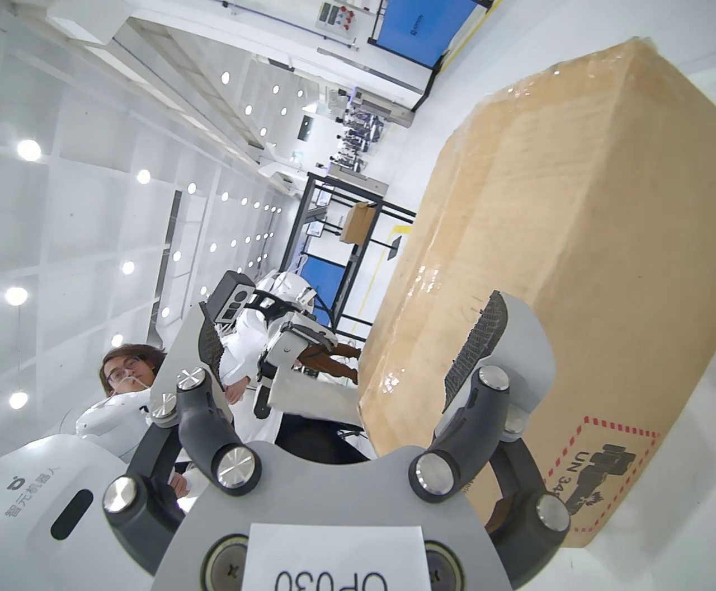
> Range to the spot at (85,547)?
0.285 m
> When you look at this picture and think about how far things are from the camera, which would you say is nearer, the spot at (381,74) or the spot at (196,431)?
The spot at (196,431)
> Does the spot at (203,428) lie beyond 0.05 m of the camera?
Yes
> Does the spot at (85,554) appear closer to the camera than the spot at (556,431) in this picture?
No
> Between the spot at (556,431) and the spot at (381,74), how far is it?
4.436 m
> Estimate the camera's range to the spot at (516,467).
0.072 m
